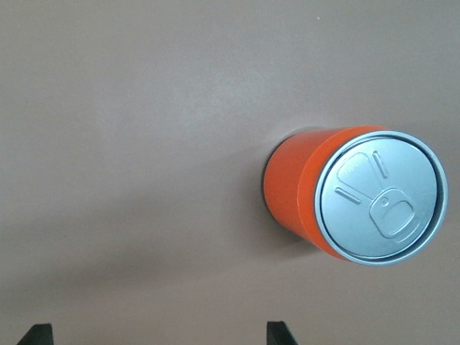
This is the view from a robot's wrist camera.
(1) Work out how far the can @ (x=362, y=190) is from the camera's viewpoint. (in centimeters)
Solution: 43.5 cm
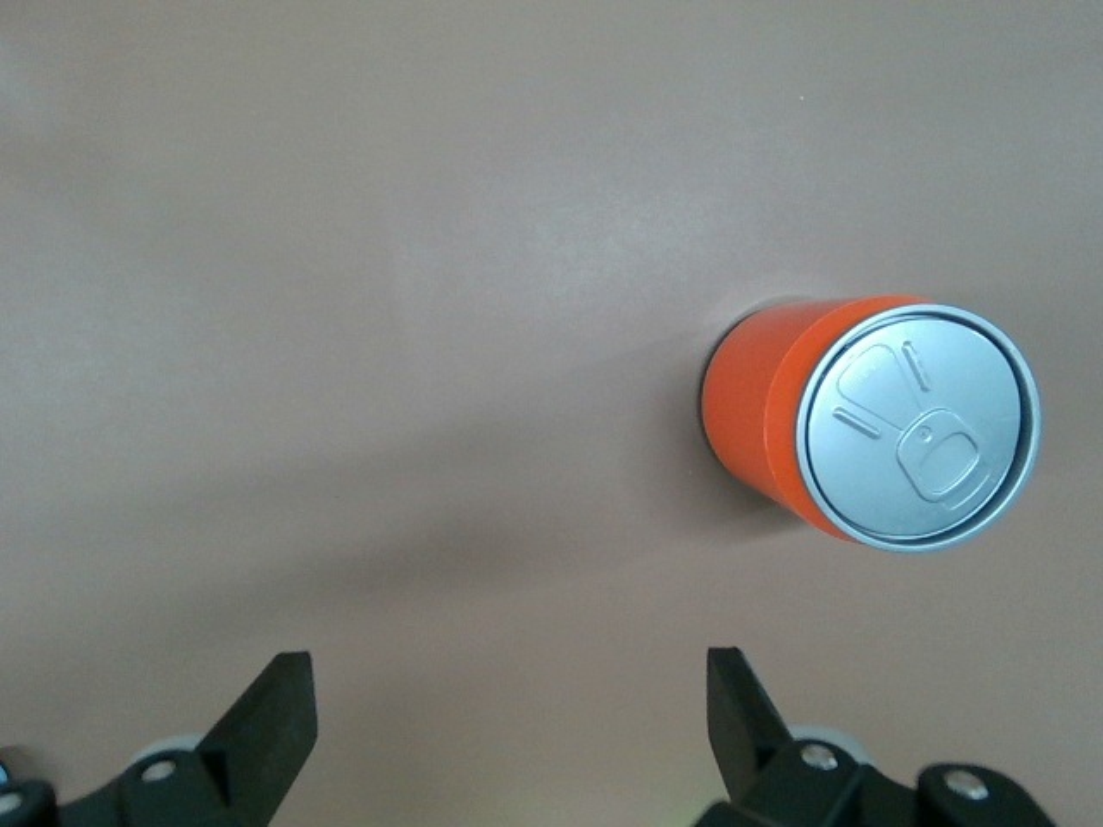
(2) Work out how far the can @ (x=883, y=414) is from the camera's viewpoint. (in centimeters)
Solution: 43.6 cm
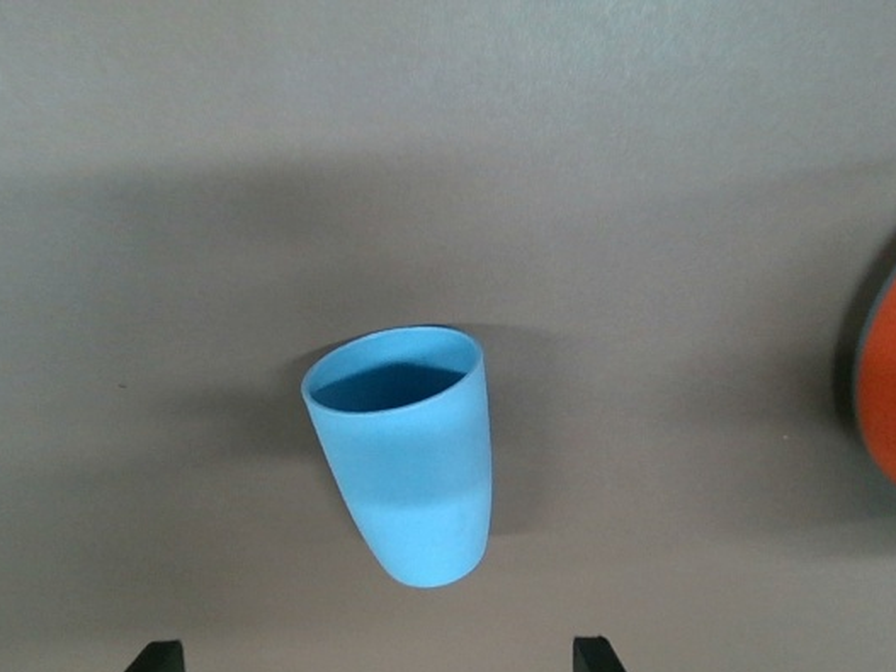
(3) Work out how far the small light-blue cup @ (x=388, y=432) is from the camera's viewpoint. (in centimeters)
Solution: 26.0 cm
